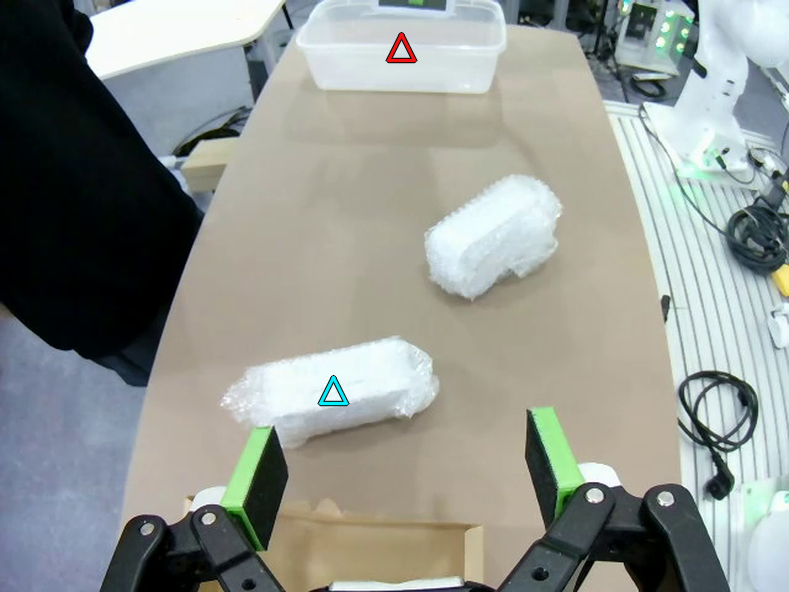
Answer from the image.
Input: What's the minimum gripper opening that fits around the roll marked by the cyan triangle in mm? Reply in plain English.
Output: A gripper closing on the roll marked by the cyan triangle needs an opening of about 71 mm.
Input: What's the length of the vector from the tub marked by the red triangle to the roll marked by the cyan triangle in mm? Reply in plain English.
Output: Taking depth into account, the tub marked by the red triangle and the roll marked by the cyan triangle are 500 mm apart.
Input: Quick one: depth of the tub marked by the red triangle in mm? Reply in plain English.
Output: Looking through the camera, the tub marked by the red triangle is about 584 mm away.
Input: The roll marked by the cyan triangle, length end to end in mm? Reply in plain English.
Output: Based on the photo, the length of the roll marked by the cyan triangle is estimated at 174 mm.
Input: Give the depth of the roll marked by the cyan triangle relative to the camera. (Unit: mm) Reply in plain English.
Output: Relative to the camera, the roll marked by the cyan triangle sits at a depth of 372 mm.
